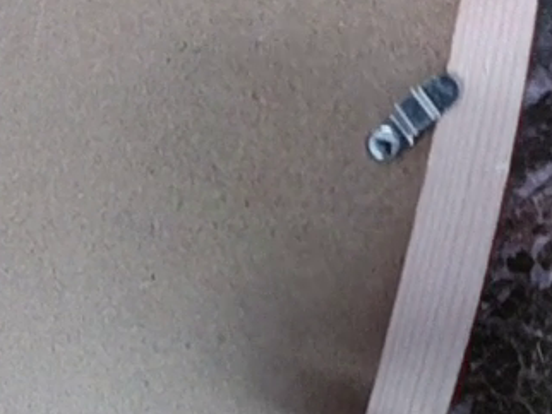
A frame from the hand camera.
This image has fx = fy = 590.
Operator: I want to know how far the rims near x=412, y=117 is from the camera.
a. 2.7 inches
b. 4.5 inches
c. 1.6 inches
Robot: b.
Operator: Distance of the rims near x=412, y=117 relative to the point at x=438, y=354?
a. 1.0 inches
b. 1.9 inches
c. 6.4 inches
d. 3.4 inches
Robot: b.
Operator: what's the real distance the point at x=287, y=178 to the point at x=383, y=389
a. 3.8 inches
b. 1.9 inches
c. 1.0 inches
Robot: b.
Operator: Report the depth value at the point at x=520, y=288.
a. 1.1 inches
b. 2.2 inches
c. 4.8 inches
Robot: c.
